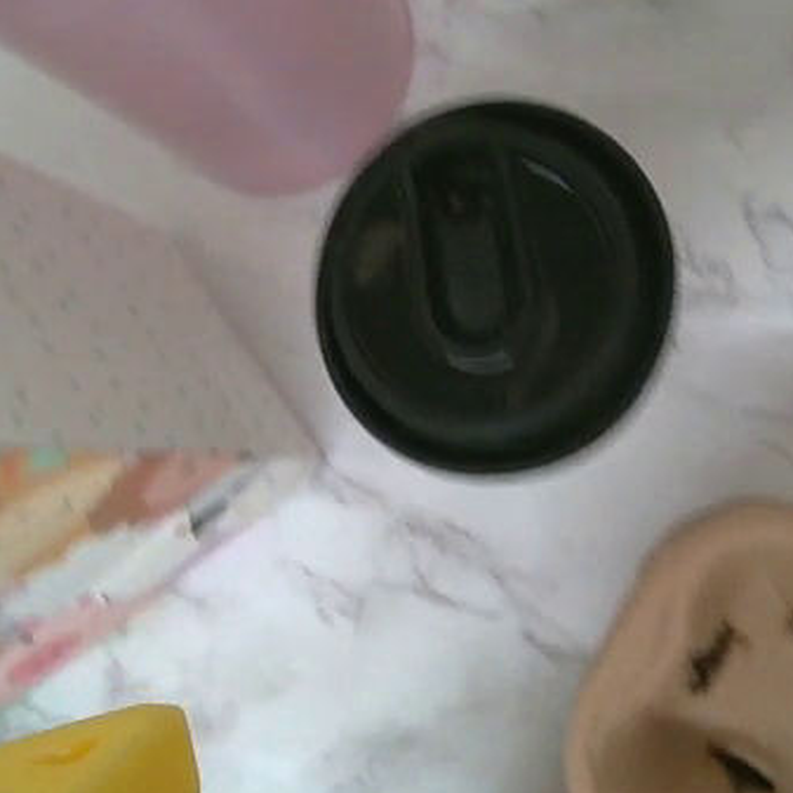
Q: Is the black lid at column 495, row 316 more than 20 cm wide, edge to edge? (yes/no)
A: No
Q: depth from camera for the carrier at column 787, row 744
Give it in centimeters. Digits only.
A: 27.1
